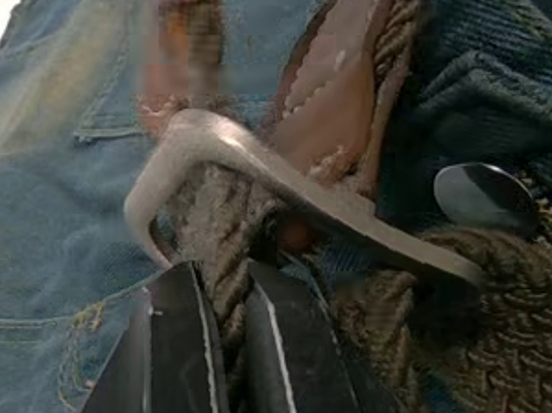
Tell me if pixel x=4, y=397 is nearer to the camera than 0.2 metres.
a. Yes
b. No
b
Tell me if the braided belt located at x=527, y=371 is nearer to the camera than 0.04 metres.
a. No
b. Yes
a
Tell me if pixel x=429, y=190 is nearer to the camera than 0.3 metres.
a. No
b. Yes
b
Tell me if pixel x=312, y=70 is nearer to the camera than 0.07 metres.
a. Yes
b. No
b
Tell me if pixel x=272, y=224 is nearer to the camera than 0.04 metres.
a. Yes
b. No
b
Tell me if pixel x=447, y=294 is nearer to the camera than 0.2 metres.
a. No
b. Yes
b
